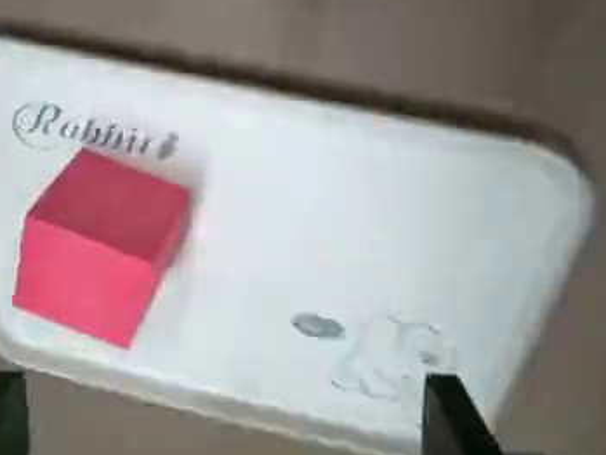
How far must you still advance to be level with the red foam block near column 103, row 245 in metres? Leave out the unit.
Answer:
0.135
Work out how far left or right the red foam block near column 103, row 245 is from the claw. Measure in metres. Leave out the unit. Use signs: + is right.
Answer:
-0.064
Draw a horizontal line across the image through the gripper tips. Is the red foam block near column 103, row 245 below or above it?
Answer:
above
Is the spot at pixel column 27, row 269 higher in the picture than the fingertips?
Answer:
yes
